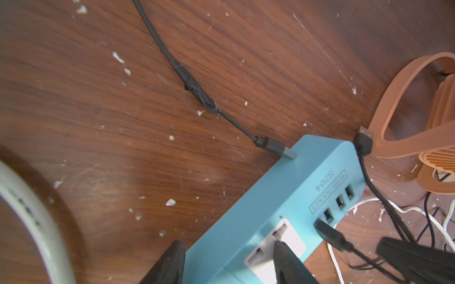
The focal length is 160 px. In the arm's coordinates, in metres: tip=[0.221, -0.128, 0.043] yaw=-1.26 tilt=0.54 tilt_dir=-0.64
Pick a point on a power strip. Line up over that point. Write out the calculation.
Power strip: at (310, 187)
Spot straight below the gripper: (227, 238)
Gap right in the image ≈ 0.050 m
Gap up in the image ≈ 0.026 m
Image right, in the arm's axes = (cos(yaw), sin(yaw)) = (cos(-1.26), sin(-1.26)) = (0.306, -0.952)
Image up, in the arm's axes = (-sin(yaw), cos(yaw)) = (0.952, 0.306)
Move = gap right · image right + gap up · image up = 0.050 · (0.306, -0.952) + 0.026 · (0.952, 0.306) = (0.040, -0.040) m
Goal = tip + move = (0.221, -0.128) + (0.040, -0.040) = (0.261, -0.168) m
Length of the move = √(0.040² + (-0.040)²) = 0.057 m
Lined up before moving (within 0.02 m)? 0.057 ≥ 0.02, so no
